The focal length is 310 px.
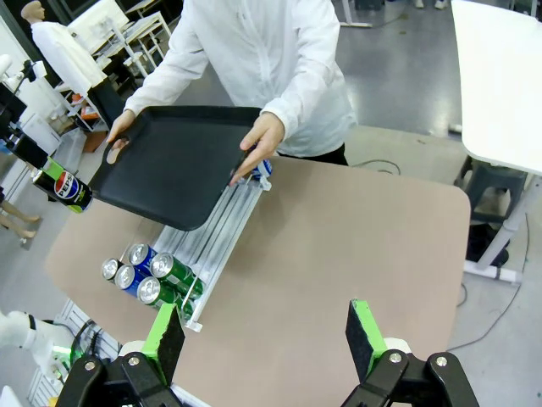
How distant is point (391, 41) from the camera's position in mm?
2514

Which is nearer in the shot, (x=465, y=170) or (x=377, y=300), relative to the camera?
(x=377, y=300)

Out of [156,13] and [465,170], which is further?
[156,13]

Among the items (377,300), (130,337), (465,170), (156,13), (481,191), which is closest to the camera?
(377,300)

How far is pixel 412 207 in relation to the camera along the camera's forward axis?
60.4 cm

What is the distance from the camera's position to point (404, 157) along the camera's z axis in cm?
176.6

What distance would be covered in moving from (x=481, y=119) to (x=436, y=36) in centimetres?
255.0

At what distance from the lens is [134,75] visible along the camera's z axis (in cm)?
313.8

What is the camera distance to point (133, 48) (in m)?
3.061

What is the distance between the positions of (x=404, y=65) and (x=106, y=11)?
2.936 meters

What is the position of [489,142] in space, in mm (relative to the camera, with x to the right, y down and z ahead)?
(560, -172, 638)

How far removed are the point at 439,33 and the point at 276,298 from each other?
3214 millimetres

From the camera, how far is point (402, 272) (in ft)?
1.772

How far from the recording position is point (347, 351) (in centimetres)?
49.2

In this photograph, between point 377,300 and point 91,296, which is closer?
point 377,300

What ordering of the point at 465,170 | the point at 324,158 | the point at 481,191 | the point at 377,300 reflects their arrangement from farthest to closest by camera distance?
the point at 465,170 > the point at 481,191 > the point at 324,158 > the point at 377,300

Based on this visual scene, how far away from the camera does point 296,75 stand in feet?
1.985

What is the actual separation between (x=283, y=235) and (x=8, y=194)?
4375mm

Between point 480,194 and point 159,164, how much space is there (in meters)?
1.358

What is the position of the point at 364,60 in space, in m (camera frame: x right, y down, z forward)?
(0.826, -1.323, 2.425)

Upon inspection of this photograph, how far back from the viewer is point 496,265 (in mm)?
1259

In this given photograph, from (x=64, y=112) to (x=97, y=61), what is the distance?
3.455ft

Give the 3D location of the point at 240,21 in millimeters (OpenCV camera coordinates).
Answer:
(-68, -420, 596)
